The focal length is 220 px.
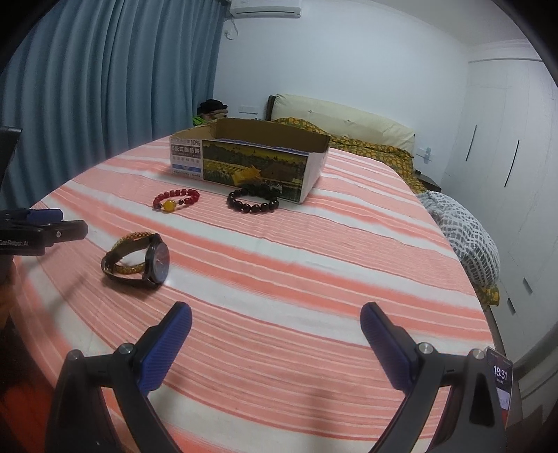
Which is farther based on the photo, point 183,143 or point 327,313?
point 183,143

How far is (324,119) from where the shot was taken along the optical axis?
200.9cm

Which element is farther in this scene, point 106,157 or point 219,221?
point 106,157

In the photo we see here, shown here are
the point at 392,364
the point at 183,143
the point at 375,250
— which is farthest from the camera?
the point at 183,143

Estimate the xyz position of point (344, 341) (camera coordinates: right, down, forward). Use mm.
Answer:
(58, 85, 159)

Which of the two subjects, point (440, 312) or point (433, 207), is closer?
point (440, 312)

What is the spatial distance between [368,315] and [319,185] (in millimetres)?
352

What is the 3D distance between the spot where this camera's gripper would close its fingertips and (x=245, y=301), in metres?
0.06

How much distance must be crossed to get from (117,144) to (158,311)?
1.65 meters

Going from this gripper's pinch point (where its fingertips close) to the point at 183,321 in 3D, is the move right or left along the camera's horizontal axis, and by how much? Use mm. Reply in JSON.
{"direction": "left", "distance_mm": 48}

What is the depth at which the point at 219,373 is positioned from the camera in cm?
12.7

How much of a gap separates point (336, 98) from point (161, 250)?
2.55m

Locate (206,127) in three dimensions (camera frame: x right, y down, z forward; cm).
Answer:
(-16.8, -28.0, 45.5)

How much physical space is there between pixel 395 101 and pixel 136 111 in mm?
2637

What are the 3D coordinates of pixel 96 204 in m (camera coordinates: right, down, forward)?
(-0.313, -0.064, 0.276)

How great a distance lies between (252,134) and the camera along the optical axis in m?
0.48

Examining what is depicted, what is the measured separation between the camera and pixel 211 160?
344 millimetres

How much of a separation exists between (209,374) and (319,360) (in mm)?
83

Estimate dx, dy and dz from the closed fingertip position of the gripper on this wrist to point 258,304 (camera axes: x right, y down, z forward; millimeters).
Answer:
(-15, 20, 53)

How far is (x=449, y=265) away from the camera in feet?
0.84

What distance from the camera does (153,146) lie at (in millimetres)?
564

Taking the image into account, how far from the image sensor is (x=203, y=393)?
0.11 metres

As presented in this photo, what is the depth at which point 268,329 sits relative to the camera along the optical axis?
0.16 metres

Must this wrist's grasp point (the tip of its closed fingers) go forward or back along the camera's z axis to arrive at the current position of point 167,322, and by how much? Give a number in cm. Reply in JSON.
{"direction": "back", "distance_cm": 4.4}

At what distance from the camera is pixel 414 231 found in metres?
0.32

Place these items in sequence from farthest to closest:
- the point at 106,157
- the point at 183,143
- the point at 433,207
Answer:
the point at 106,157
the point at 433,207
the point at 183,143

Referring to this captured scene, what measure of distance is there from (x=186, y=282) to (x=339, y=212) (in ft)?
0.83
